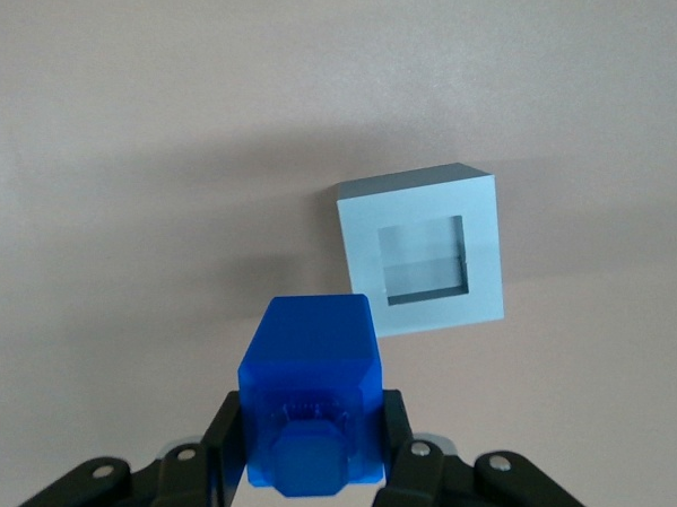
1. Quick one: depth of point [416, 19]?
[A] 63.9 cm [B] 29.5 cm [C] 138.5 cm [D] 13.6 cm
B
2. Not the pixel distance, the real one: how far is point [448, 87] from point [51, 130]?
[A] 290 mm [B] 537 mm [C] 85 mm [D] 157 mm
A
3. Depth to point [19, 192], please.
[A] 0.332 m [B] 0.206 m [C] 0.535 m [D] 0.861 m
A
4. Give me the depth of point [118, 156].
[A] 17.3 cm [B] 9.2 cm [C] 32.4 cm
C
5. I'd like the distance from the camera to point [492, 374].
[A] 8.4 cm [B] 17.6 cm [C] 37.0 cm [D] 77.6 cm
C
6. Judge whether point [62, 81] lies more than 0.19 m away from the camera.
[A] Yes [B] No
A
